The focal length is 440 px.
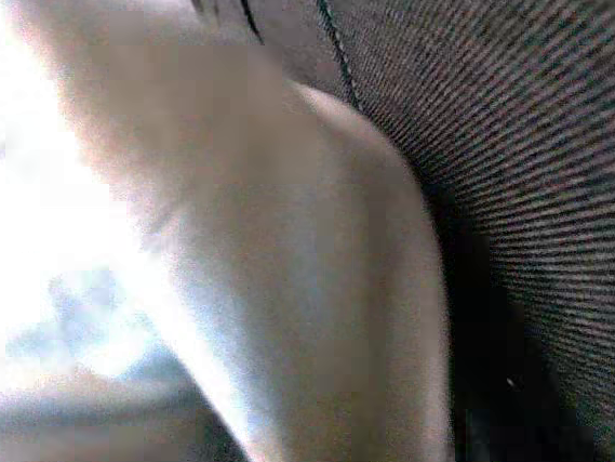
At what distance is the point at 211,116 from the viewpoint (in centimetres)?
9.0

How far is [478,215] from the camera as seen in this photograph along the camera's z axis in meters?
0.062

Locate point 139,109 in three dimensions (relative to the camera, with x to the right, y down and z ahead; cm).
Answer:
(-3.5, -2.5, 9.2)

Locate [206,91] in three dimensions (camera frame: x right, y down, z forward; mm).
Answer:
(-20, -28, 89)

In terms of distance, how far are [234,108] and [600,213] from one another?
0.067 metres

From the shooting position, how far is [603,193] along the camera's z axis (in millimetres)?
64

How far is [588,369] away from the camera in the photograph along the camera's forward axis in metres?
0.062

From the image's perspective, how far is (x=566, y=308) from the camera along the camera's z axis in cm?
6.1

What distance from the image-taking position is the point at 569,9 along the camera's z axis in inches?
1.94

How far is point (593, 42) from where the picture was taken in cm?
4.8

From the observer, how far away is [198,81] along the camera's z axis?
89 millimetres

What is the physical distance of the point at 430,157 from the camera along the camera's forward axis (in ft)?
0.217

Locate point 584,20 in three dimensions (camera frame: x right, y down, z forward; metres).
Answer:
(0.030, -0.023, 0.047)
